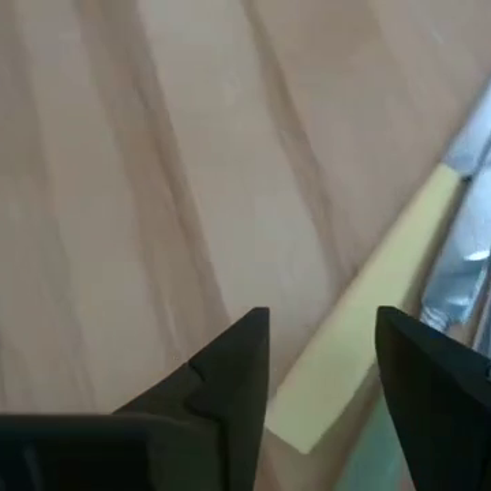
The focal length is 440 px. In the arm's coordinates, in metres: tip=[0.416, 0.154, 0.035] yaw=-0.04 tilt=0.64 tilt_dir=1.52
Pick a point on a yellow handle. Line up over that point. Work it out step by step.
Yellow handle: pixel (326, 375)
Spot straight below the gripper: (310, 336)
Offset right in the image ≈ 0.006 m
Offset up in the image ≈ -0.013 m
Image right, in the arm's axes = (cos(yaw), sin(yaw)) = (cos(-0.04), sin(-0.04)) = (0.999, -0.040)
Image up, in the arm's axes = (-sin(yaw), cos(yaw)) = (0.040, 0.999)
Move = offset right · image right + offset up · image up = 0.006 · (0.999, -0.040) + (-0.013) · (0.040, 0.999) = (0.005, -0.013) m
Goal = tip + move = (0.416, 0.154) + (0.005, -0.013) = (0.421, 0.141) m
Distance to move = √(0.005² + (-0.013)²) = 0.014 m
Lined up already (within 0.02 m)? 0.014 < 0.02, so yes
